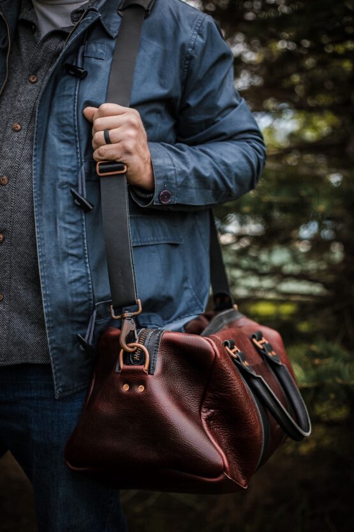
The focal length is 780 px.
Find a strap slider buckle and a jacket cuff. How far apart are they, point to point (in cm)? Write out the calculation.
Strap slider buckle: pixel (110, 168), depth ≈ 117.9 cm
Jacket cuff: pixel (159, 179), depth ≈ 122.1 cm
Offset across the image ≈ 7.5 cm
Depth offset = 122.1 - 117.9 = 4.2 cm
Straight-line distance = sqrt(offset across the image^2 + depth offset^2) = sqrt(7.5^2 + 4.2^2) = 8.6 cm
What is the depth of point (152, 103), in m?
1.25
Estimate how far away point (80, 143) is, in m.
1.21
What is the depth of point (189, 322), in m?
1.30
